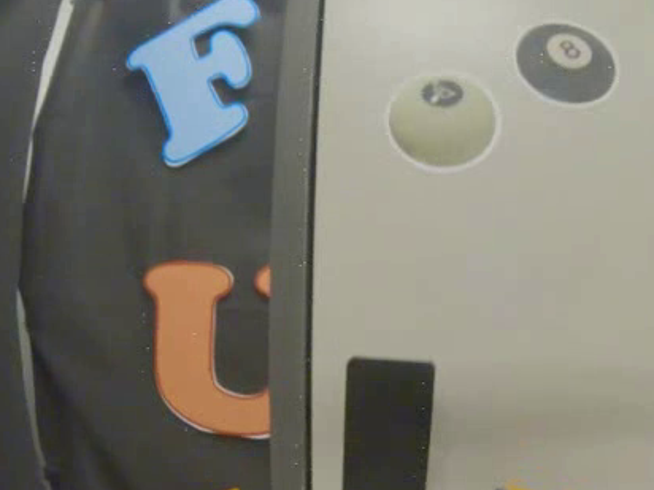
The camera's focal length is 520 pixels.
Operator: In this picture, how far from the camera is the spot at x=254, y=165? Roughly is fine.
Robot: 82cm
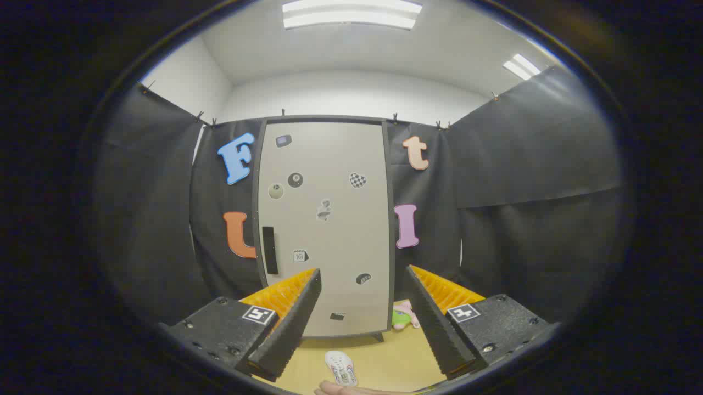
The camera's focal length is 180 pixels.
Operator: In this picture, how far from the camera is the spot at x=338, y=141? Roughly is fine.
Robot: 46cm
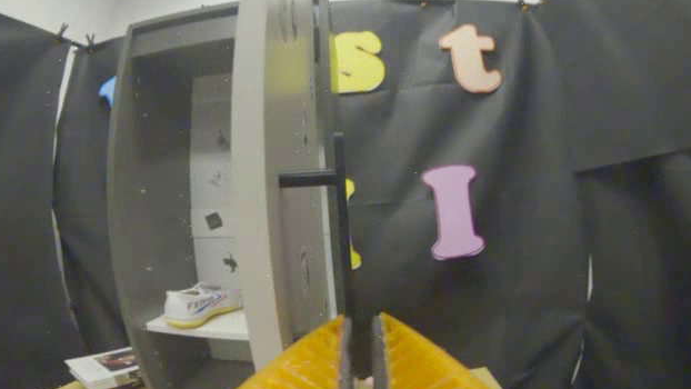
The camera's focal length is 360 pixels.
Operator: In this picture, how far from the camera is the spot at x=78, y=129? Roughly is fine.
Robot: 65cm
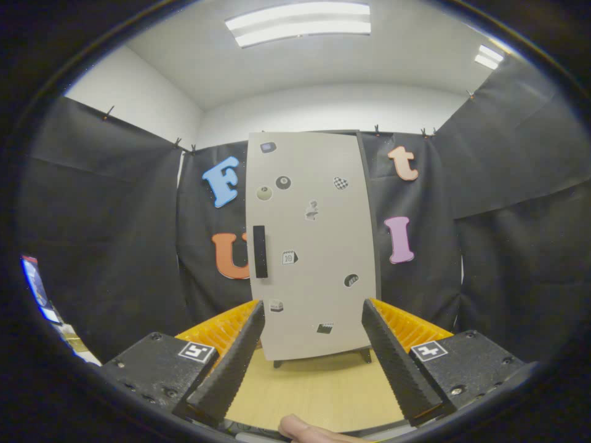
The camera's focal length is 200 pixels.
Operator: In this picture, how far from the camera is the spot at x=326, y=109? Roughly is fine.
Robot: 153cm
